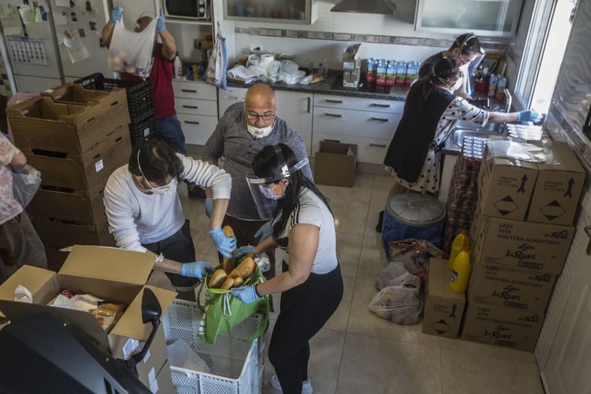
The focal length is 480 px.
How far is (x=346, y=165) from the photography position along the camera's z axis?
4406mm

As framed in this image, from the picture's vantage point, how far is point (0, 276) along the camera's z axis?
2836 millimetres

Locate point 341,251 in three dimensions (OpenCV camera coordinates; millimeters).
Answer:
(346, 410, 3590)

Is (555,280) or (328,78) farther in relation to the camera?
(328,78)

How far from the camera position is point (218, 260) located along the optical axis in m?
3.43

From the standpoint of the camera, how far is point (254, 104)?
2424 mm

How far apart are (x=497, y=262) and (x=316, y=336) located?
1095mm

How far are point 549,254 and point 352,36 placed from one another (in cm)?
307

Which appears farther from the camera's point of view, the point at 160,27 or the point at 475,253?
the point at 160,27

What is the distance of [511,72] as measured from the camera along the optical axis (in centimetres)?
415

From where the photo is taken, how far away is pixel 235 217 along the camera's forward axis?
2.67m

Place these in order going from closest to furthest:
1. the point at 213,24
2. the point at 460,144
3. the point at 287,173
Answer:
the point at 287,173 < the point at 460,144 < the point at 213,24

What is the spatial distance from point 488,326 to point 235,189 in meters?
1.63

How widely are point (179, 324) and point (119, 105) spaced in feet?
5.49

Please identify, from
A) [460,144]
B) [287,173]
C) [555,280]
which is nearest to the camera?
[287,173]

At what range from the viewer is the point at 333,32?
15.7 ft

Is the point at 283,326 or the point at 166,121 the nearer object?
the point at 283,326

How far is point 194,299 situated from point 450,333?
1514 mm

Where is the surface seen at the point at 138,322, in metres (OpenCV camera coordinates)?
(-0.49, 0.39, 1.50)

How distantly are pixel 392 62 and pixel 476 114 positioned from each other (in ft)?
5.22

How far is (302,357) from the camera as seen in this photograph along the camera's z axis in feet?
7.63

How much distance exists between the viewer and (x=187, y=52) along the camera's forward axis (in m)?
5.04

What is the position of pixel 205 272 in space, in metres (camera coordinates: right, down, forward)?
(-0.40, 0.34, 2.16)
